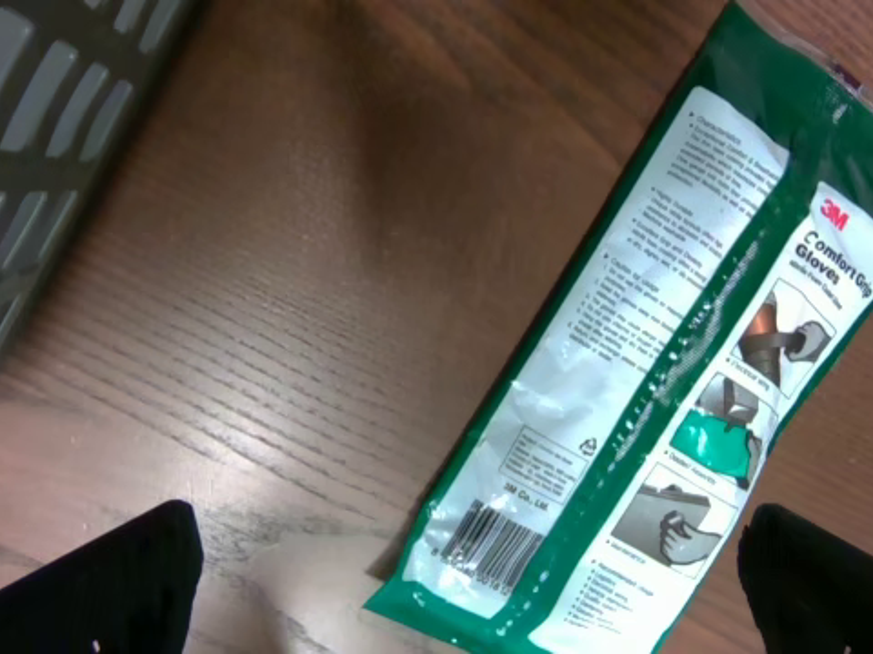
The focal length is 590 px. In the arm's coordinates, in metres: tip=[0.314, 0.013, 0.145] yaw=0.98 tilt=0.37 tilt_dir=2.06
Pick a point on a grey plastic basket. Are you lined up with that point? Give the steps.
Grey plastic basket: pixel (15, 75)
Going straight down, the gripper lands at: (397, 359)
Error right in the image: about -0.081 m
Error up in the image: about 0.078 m
Image right, in the arm's axes = (cos(yaw), sin(yaw)) = (cos(0.98), sin(0.98)) = (0.557, 0.830)
Image up, in the arm's axes = (-sin(yaw), cos(yaw)) = (-0.830, 0.557)
Move = error right * image right + error up * image up = -0.081 * (0.557, 0.830) + 0.078 * (-0.830, 0.557) = (-0.110, -0.024) m
Goal = tip + move = (0.314, 0.013) + (-0.110, -0.024) = (0.204, -0.011) m
Length of the move = sqrt((-0.110)^2 + (-0.024)^2) = 0.113 m
Lined up (within 0.02 m)? 0.113 >= 0.02, so no
